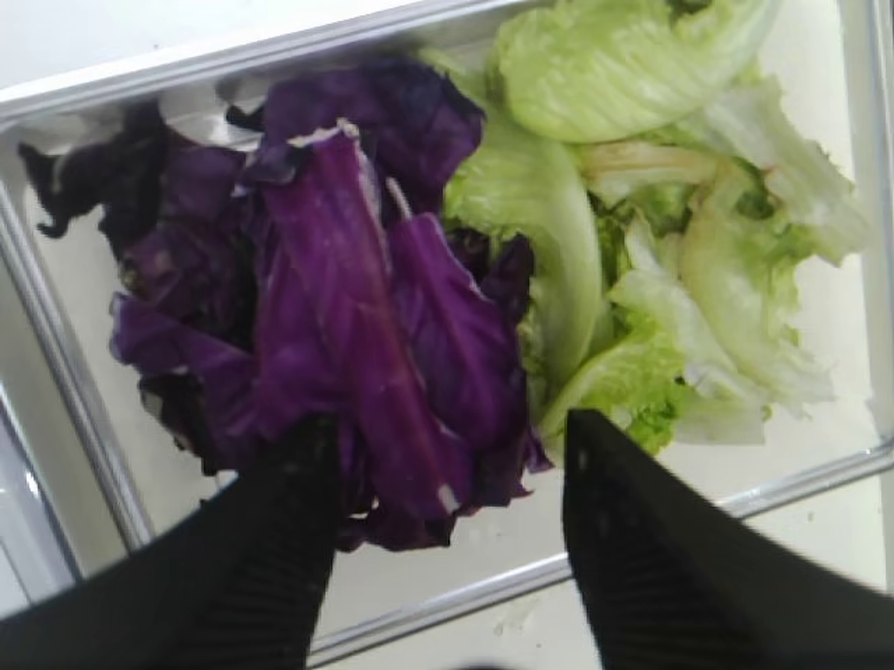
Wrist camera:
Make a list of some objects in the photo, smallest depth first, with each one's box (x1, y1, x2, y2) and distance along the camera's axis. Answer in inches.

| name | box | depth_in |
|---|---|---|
| purple cabbage leaf | [18, 102, 176, 260] | 5.8 |
| green lettuce leaf | [489, 0, 779, 144] | 6.1 |
| purple cabbage leaf | [263, 57, 483, 212] | 6.2 |
| purple cabbage leaf | [120, 144, 256, 350] | 6.2 |
| green lettuce leaf | [444, 64, 612, 396] | 6.4 |
| purple cabbage leaf | [388, 214, 536, 505] | 6.5 |
| purple cabbage leaf | [481, 234, 535, 325] | 6.6 |
| green lettuce leaf | [577, 141, 718, 215] | 6.7 |
| green lettuce leaf | [680, 163, 833, 412] | 6.8 |
| green lettuce leaf | [538, 318, 689, 459] | 7.0 |
| clear plastic tray | [0, 0, 894, 663] | 7.9 |

